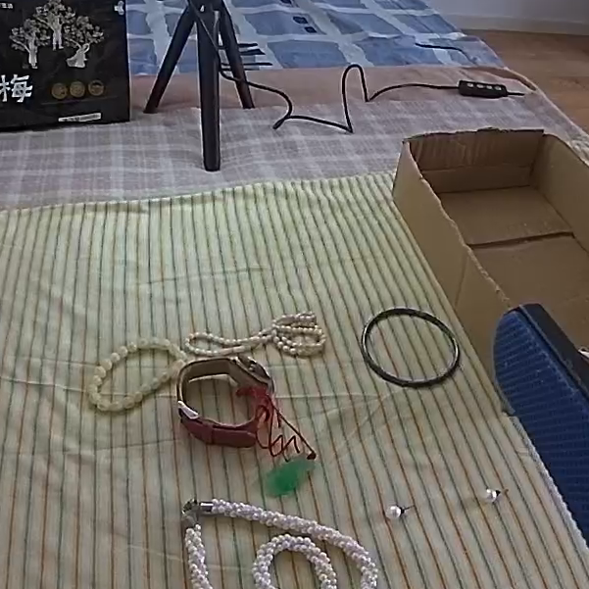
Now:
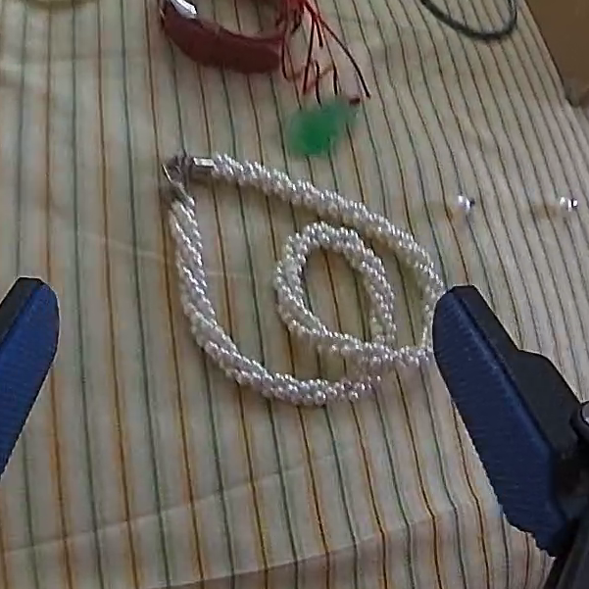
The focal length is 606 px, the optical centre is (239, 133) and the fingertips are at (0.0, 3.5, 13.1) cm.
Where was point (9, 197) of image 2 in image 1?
[89, 526]
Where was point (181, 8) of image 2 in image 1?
[189, 414]
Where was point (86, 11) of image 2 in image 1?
[133, 416]
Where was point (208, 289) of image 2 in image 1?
[209, 575]
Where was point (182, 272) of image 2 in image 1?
[192, 567]
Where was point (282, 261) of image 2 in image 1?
[257, 558]
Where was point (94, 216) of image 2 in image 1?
[140, 536]
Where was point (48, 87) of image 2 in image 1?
[111, 464]
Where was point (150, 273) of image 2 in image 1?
[174, 568]
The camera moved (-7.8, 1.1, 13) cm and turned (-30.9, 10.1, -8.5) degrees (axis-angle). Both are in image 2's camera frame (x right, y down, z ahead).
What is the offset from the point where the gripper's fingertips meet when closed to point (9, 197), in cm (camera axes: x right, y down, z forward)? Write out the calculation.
In image 1: (89, 526)
Lens distortion: too large to triangulate
Depth by eye ≈ 18.2 cm
Right of the camera ≈ -7.3 cm
Down from the camera ≈ 2.0 cm
Offset = (right, down, depth) − fingertips = (-7.3, 2.0, 18.2) − (0.0, 3.5, 13.1) = (-7.3, -1.5, 5.1) cm
Between the fingers? no
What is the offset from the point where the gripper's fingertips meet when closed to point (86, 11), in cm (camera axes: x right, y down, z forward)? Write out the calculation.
In image 1: (133, 416)
Lens distortion: too large to triangulate
Depth by eye ≈ 22.3 cm
Right of the camera ≈ -5.8 cm
Down from the camera ≈ -4.7 cm
Offset = (right, down, depth) − fingertips = (-5.8, -4.7, 22.3) − (0.0, 3.5, 13.1) = (-5.8, -8.2, 9.2) cm
Between the fingers? no
